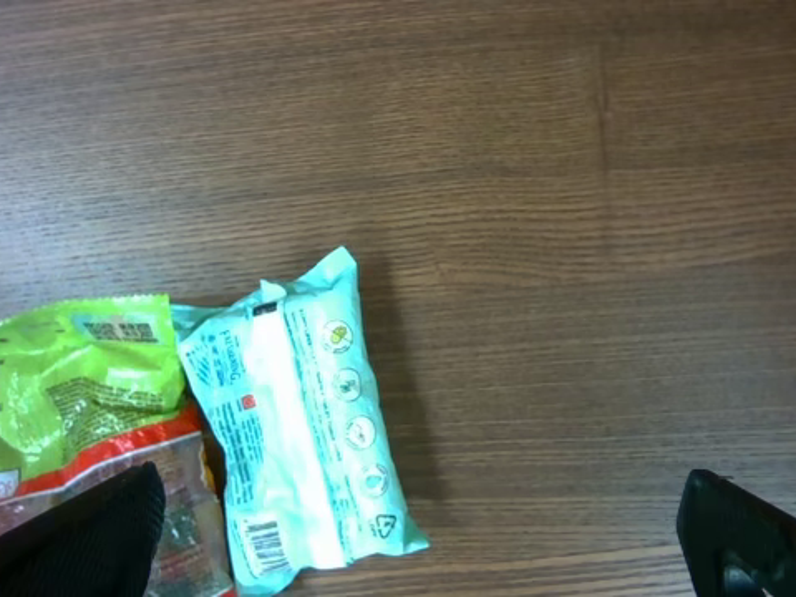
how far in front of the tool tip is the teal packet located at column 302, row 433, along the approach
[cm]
9.3
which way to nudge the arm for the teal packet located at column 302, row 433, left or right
left
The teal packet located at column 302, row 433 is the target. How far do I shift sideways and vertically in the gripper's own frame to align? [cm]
4.6 left, 6.2 down
